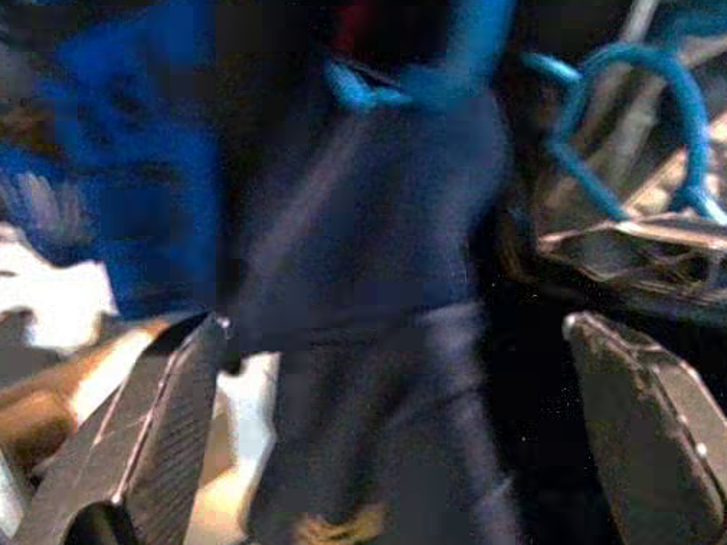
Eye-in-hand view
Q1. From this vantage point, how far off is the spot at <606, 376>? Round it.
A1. Maybe 10 centimetres.

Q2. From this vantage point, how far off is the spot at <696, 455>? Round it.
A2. Maybe 7 centimetres.

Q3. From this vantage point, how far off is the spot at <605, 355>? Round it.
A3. Maybe 10 centimetres.

